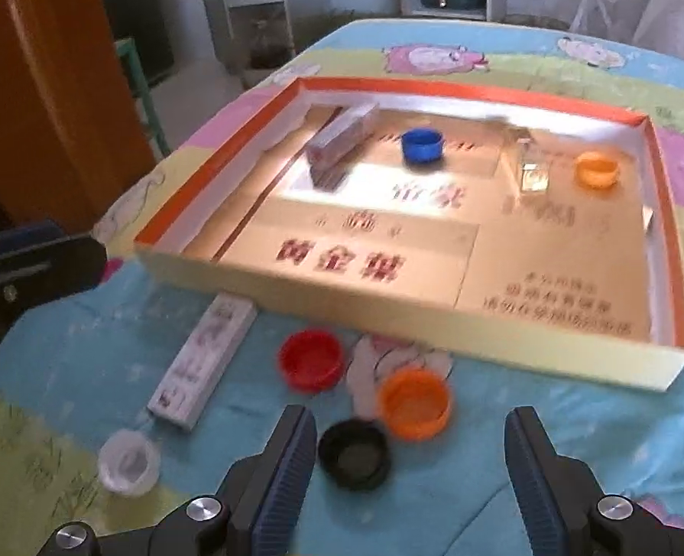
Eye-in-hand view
> Distance between the blue cap near 421,146 and the red cap near 310,358 please
The estimated distance from the red cap near 310,358 to the blue cap near 421,146 is 18.7cm.
> Is the blue cap near 421,146 farther from the camera than the red cap near 310,358? Return a boolean.
True
> Find the distance between the long silvery box near 343,142 and the camera.
The long silvery box near 343,142 appears at a camera distance of 33.8cm.
> What is the depth value of the white cap near 129,461?
The white cap near 129,461 appears at a camera distance of 19.7cm.
> Of the orange cap near 597,170 and the flat white box near 203,360, is the latter farther from the camera? Return a boolean.
False
